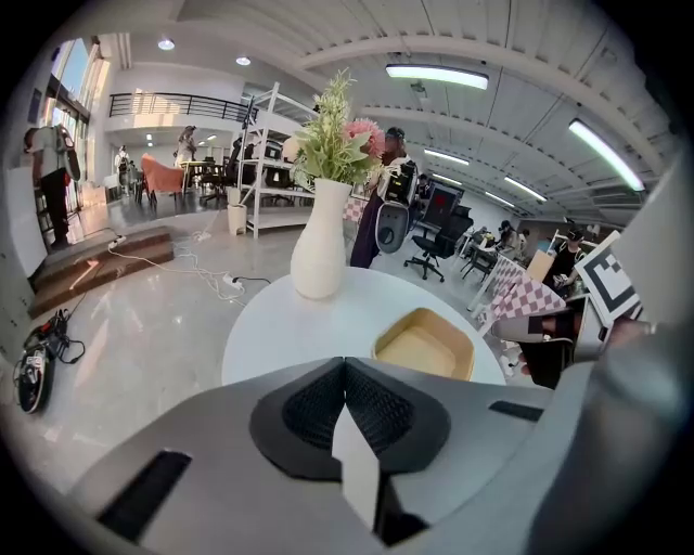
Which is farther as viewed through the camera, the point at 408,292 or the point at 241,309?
the point at 241,309

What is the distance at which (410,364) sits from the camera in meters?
0.21

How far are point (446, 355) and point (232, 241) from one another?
2287 millimetres

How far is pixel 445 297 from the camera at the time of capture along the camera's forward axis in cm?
188.7

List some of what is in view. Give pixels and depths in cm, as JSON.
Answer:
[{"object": "container", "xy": [425, 345], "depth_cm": 23.9}]

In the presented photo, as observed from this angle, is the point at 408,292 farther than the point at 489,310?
No

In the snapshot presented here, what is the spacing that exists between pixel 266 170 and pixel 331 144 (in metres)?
3.31

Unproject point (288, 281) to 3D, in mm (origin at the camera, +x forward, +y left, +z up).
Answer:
(328, 112, 2)

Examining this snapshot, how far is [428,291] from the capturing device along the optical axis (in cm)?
192.7

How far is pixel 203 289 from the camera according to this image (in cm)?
102.4

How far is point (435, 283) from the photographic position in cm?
216.9

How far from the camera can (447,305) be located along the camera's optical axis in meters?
0.39

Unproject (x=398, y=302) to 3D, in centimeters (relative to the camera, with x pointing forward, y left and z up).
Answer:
(35.7, -12.6, -4.7)

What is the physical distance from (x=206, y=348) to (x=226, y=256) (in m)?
1.10

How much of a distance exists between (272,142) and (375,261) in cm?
211.4

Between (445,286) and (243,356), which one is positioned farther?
(445,286)

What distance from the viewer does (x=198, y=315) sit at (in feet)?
2.76

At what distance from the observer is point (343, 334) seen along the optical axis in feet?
0.81
